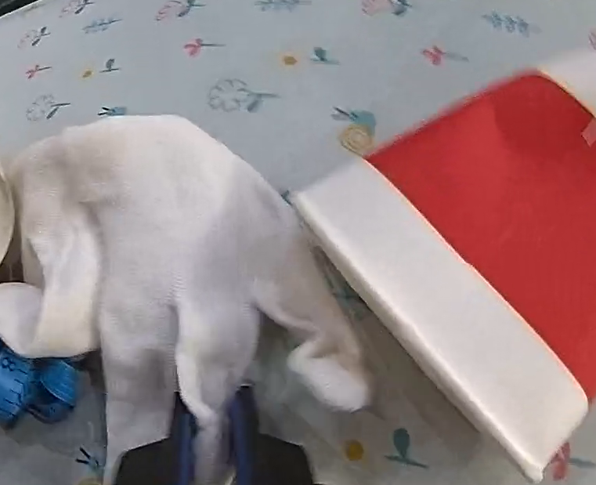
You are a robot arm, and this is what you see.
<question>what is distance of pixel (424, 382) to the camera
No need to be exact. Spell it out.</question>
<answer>twelve centimetres</answer>
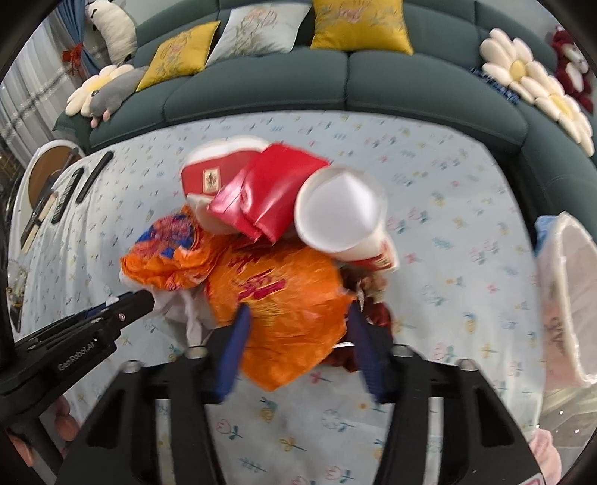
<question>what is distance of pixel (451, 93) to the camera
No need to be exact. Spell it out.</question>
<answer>forty-nine centimetres</answer>
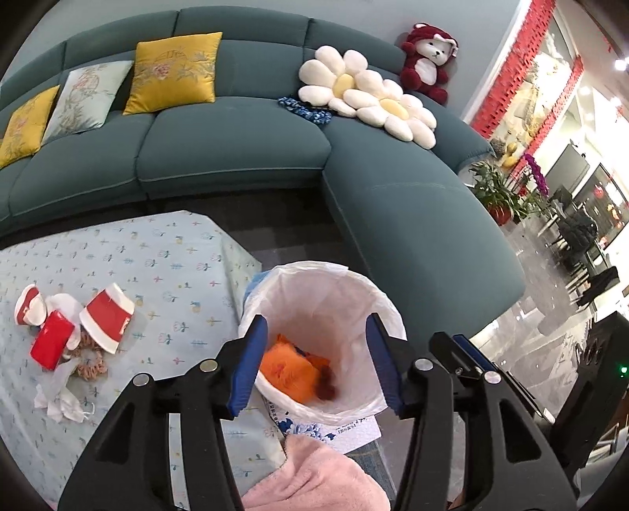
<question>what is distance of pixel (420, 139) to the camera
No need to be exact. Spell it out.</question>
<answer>one hundred four centimetres</answer>
